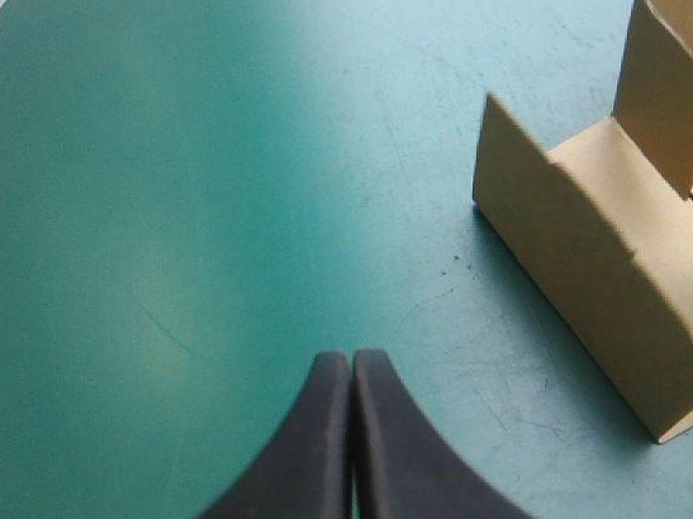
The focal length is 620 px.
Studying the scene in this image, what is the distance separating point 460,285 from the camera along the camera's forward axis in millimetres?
389

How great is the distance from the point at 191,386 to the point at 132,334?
60mm

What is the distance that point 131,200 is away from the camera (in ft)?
1.554

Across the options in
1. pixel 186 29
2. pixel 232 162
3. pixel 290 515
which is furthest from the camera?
pixel 186 29

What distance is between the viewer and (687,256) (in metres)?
0.373

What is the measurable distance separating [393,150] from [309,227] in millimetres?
86

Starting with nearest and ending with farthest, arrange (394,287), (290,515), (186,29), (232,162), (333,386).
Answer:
(290,515) → (333,386) → (394,287) → (232,162) → (186,29)

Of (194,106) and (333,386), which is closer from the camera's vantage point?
(333,386)

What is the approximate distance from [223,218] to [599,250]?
0.258m

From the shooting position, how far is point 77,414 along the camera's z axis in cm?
39.1

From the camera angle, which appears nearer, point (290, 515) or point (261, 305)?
point (290, 515)

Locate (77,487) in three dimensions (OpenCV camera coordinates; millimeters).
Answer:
(-154, 131, 368)

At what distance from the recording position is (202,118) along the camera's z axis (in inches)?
19.92

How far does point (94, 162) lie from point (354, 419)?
1.525 ft

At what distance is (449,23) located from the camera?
0.512m

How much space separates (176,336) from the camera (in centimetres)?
40.7

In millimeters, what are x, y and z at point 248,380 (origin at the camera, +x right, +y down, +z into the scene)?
(-59, 73, 382)

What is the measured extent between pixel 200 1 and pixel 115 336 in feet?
1.120

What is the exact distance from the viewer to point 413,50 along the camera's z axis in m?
0.503

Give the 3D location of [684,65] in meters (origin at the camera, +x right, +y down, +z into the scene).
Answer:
(0.169, -0.097, 0.312)

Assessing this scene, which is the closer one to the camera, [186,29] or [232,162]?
[232,162]

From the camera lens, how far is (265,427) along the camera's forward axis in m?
0.366

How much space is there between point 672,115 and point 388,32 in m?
0.252
